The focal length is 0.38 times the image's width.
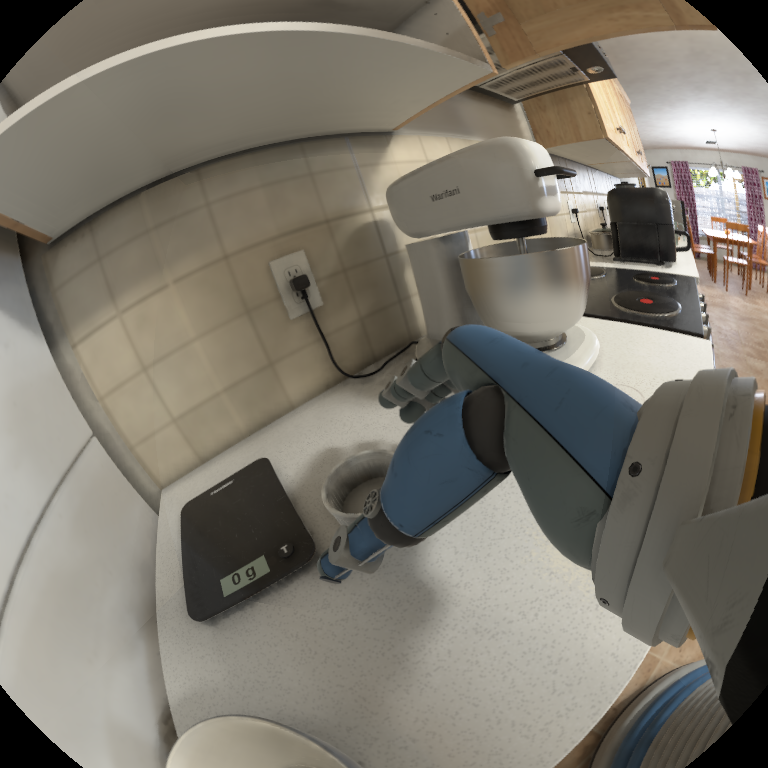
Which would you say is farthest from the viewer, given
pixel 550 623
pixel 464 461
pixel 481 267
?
pixel 481 267

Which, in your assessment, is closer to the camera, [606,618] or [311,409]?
[606,618]

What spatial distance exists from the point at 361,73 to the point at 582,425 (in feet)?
1.603

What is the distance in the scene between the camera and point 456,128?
60.5 cm

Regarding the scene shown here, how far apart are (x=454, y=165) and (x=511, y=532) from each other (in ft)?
1.439

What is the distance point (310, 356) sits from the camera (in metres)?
0.555

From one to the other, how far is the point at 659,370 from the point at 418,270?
1.468ft

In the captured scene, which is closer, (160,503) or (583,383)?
(583,383)

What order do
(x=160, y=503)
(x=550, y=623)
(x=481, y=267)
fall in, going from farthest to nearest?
1. (x=160, y=503)
2. (x=481, y=267)
3. (x=550, y=623)

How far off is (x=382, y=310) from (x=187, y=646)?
65.4 cm

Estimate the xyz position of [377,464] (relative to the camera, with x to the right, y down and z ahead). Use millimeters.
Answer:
(-7, 88, 314)

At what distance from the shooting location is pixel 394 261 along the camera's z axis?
1.991ft

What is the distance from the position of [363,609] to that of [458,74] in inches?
27.95

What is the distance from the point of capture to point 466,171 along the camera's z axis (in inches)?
12.09

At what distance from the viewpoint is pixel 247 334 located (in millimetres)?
477

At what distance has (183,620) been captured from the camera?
19.2 centimetres

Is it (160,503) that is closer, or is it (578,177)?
(160,503)

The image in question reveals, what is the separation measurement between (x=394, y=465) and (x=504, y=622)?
0.523 ft

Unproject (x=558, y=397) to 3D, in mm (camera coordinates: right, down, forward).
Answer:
(57, 4, 84)

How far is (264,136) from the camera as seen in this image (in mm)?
354

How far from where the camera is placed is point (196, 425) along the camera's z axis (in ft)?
1.496

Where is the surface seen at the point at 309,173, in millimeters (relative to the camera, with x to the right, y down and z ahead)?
(-144, -406, 454)

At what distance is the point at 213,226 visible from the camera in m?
0.392
